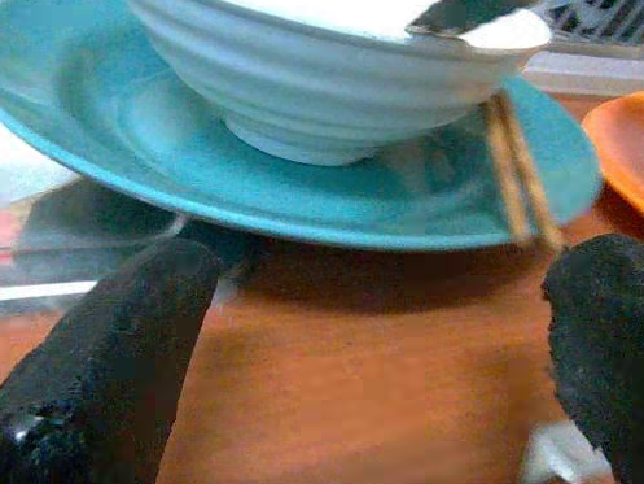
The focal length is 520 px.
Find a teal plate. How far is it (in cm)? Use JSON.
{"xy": [58, 60], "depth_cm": 18.0}
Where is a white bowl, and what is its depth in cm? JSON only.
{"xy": [280, 25], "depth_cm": 12.2}
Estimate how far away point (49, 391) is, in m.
0.06
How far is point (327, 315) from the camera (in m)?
0.15
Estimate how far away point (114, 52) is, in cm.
20.9
